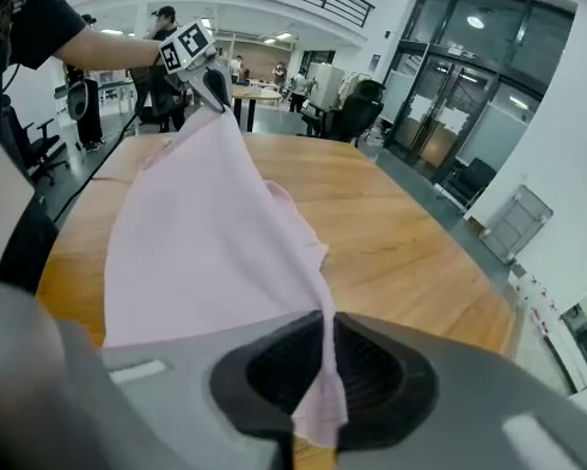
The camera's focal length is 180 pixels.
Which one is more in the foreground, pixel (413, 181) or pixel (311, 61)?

Pixel (413, 181)

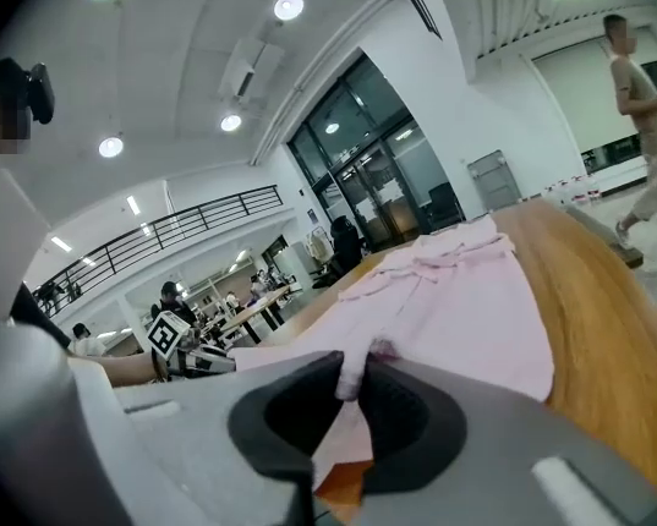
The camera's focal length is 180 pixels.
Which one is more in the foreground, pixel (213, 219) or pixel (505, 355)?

Pixel (505, 355)

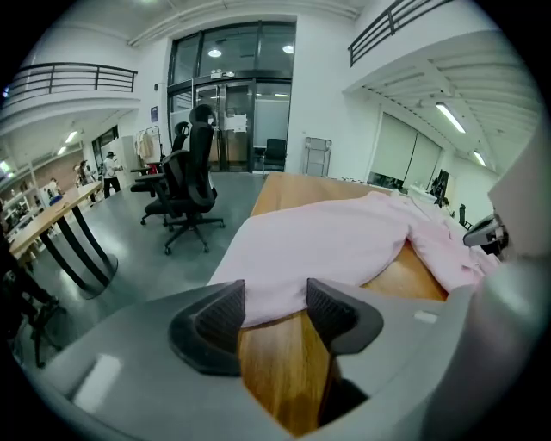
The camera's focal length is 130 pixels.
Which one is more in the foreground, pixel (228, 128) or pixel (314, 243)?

Pixel (314, 243)

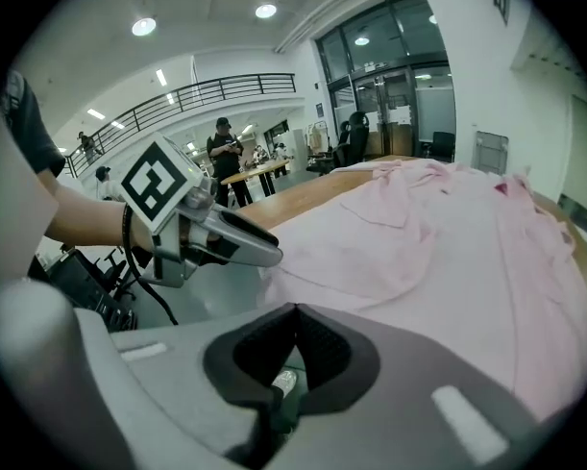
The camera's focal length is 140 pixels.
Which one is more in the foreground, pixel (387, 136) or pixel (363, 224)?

Pixel (363, 224)

